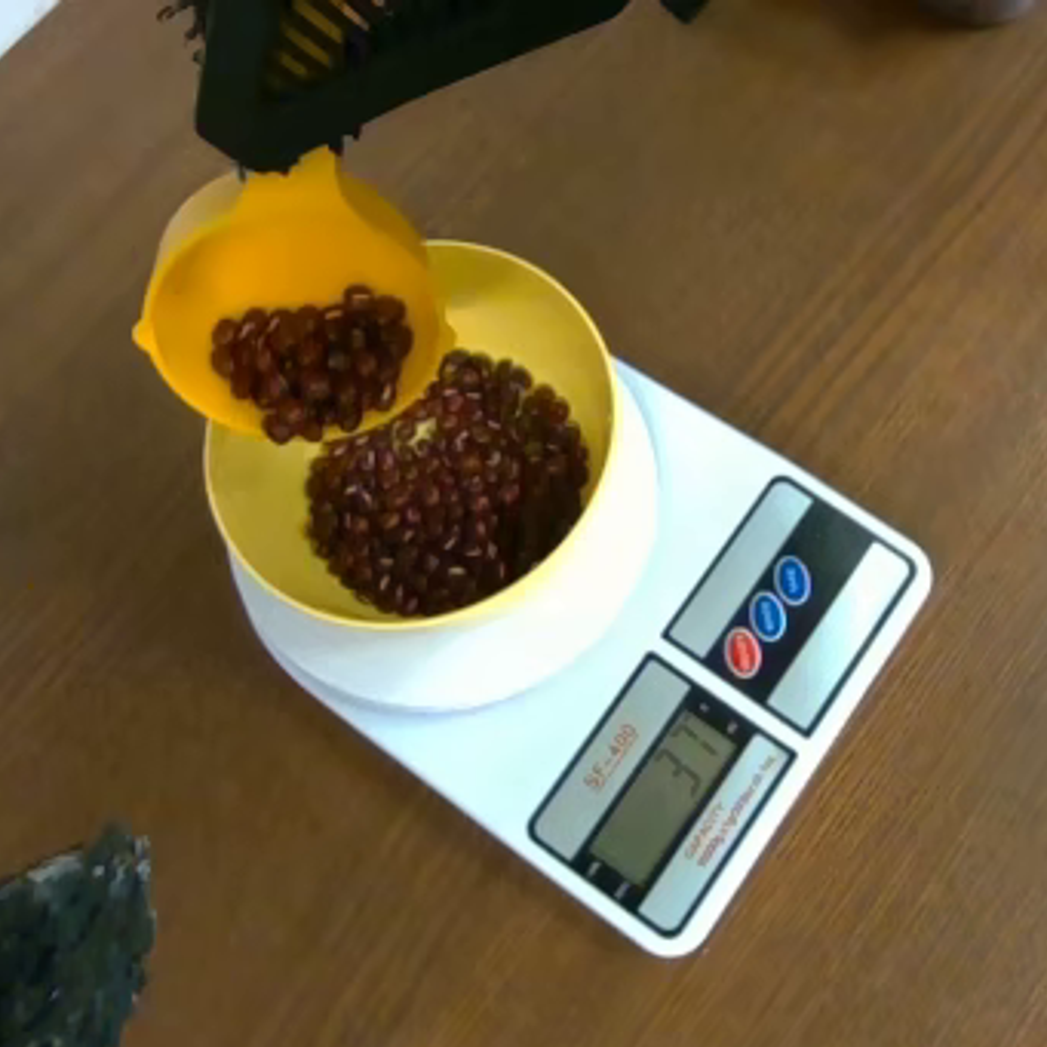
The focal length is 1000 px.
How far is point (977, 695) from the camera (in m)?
0.324
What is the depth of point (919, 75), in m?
0.406
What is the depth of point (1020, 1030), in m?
0.292
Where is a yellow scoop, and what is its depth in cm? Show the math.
Pixel: (293, 234)
Opposite edges: (135, 342), (425, 262)
Size in the image = √((425 - 135)² + (342 - 262)²) = 301 px
Physical size ≈ 6.5 cm
Distance = focal length · physical size / size in the image = 1000 · 6.5 / 301 = 21.6 cm
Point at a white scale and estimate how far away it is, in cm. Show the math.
Pixel: (618, 720)
Opposite edges: (442, 794), (705, 412)
Size in the image = √((705 - 442)² + (794 - 412)²) = 464 px
Physical size ≈ 15.2 cm
Distance = focal length · physical size / size in the image = 1000 · 15.2 / 464 = 32.8 cm
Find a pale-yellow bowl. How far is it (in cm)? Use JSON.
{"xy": [517, 320], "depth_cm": 31.2}
